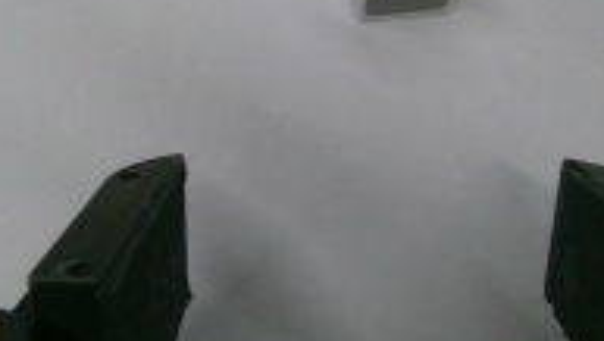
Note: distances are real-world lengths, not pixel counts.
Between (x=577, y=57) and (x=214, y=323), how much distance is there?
0.283ft

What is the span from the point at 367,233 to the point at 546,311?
0.105 feet

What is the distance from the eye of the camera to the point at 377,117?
0.418 ft

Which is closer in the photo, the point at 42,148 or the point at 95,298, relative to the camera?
the point at 95,298

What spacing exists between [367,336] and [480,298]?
0.02m

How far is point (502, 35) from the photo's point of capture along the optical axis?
13.6 cm

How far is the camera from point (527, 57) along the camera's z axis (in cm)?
13.4

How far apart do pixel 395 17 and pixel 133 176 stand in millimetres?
72

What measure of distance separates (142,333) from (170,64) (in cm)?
7.2

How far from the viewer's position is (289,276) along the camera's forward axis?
0.375 feet

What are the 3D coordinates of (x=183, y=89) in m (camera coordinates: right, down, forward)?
(-0.023, -0.016, 0.129)

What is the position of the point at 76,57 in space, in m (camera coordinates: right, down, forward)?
(-0.044, -0.022, 0.132)

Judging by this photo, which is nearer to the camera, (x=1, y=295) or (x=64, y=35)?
(x=1, y=295)

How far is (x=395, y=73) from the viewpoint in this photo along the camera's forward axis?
13.2 centimetres

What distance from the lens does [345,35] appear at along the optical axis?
0.443 ft

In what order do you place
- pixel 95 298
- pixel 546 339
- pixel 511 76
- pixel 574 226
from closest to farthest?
pixel 95 298 → pixel 574 226 → pixel 546 339 → pixel 511 76

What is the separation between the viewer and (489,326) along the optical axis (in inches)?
4.39

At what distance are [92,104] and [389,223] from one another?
6.0 centimetres

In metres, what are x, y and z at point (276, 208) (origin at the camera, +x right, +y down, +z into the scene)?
(-0.004, 0.007, 0.120)

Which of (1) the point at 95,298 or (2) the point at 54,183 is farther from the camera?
(2) the point at 54,183

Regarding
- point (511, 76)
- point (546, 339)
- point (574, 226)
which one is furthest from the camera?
point (511, 76)

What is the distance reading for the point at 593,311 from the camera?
0.08 meters

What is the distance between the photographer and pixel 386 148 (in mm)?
125
